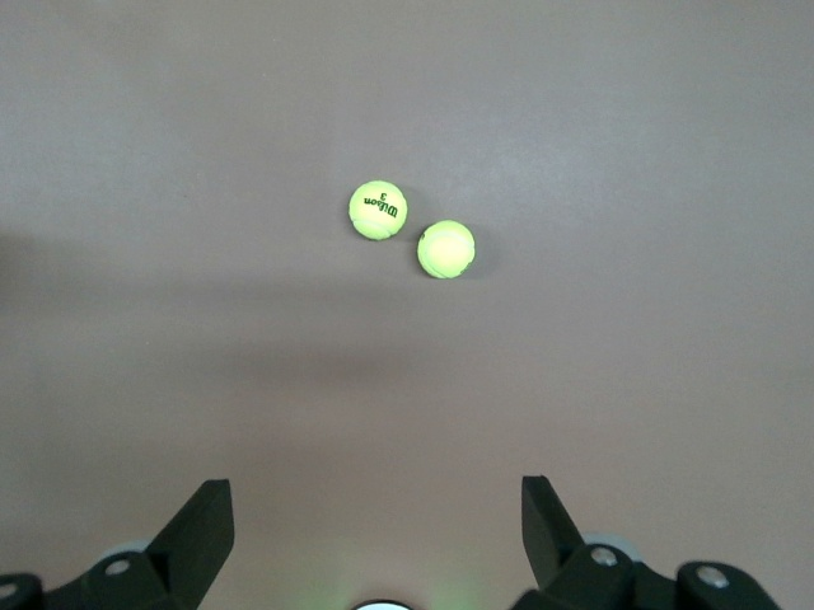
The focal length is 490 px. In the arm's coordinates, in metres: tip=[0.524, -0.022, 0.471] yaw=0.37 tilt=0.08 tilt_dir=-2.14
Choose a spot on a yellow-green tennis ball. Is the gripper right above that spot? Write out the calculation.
Yellow-green tennis ball: pixel (377, 210)
Spot straight below the gripper: (422, 293)
Gap right in the picture ≈ -0.048 m
Gap up in the picture ≈ 0.103 m
Picture right, in the arm's axes = (cos(yaw), sin(yaw)) = (cos(0.37), sin(0.37)) = (0.932, 0.362)
Picture up, in the arm's axes = (-sin(yaw), cos(yaw)) = (-0.362, 0.932)
Move = gap right × picture right + gap up × picture up = -0.048 × (0.932, 0.362) + 0.103 × (-0.362, 0.932) = (-0.082, 0.079) m
Goal = tip + move = (0.524, -0.022) + (-0.082, 0.079) = (0.442, 0.057) m
Length of the move = √((-0.082)² + 0.079²) = 0.114 m
Lined up (within 0.02 m)? 0.114 ≥ 0.02, so no
